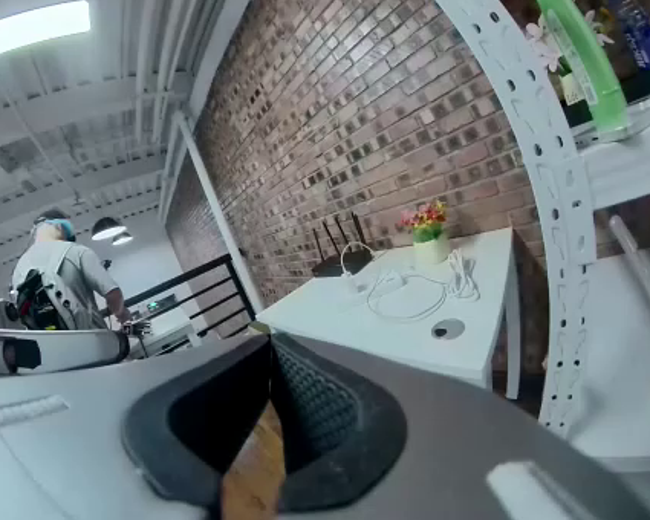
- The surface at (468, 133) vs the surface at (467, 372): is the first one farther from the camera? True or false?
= true
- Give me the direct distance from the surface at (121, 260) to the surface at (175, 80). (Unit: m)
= 3.70
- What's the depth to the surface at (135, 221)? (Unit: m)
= 3.59
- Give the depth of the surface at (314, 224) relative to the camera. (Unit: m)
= 1.30
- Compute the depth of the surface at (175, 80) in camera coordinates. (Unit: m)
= 1.45
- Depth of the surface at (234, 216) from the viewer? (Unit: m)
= 2.00
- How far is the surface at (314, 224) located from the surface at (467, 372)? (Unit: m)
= 1.08
